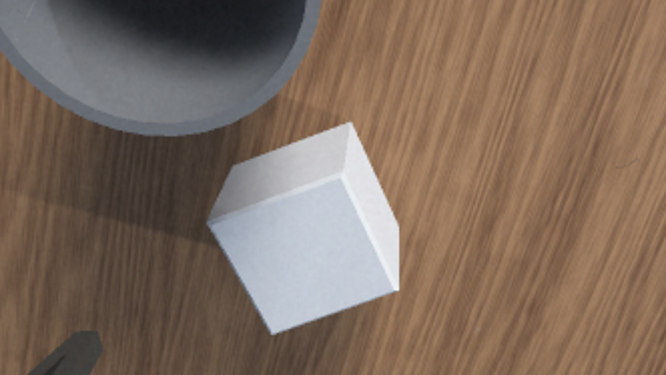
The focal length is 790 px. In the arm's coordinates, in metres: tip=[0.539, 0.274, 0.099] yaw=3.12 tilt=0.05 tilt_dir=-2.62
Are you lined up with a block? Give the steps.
Block: pixel (307, 229)
Where the gripper would land: (391, 106)
Offset right in the picture ≈ -0.025 m
Offset up in the picture ≈ -0.022 m
Picture right, in the arm's axes = (cos(yaw), sin(yaw)) = (cos(3.12), sin(3.12)) = (-1.000, 0.022)
Picture up, in the arm's axes = (-sin(yaw), cos(yaw)) = (-0.022, -1.000)
Move = offset right × picture right + offset up × picture up = -0.025 × (-1.000, 0.022) + (-0.022) × (-0.022, -1.000) = (0.025, 0.021) m
Goal = tip + move = (0.539, 0.274) + (0.025, 0.021) = (0.564, 0.295) m
Length of the move = √(0.025² + 0.021²) = 0.033 m
Lined up (within 0.02 m)? 0.033 ≥ 0.02, so no
